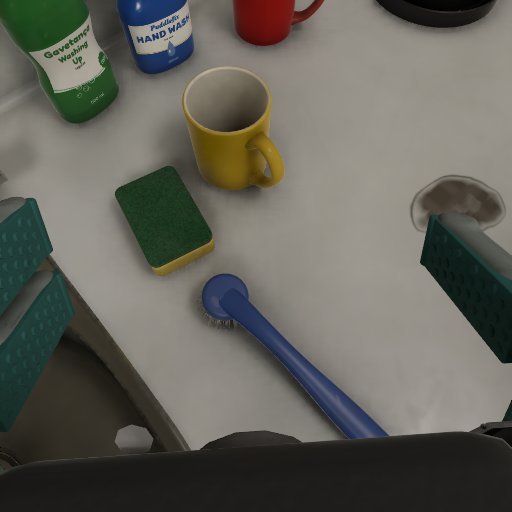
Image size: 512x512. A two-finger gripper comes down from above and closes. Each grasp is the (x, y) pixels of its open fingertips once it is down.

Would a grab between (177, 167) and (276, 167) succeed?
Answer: No

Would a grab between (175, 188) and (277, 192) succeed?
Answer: No

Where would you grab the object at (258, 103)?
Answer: [[180, 127], [275, 127]]

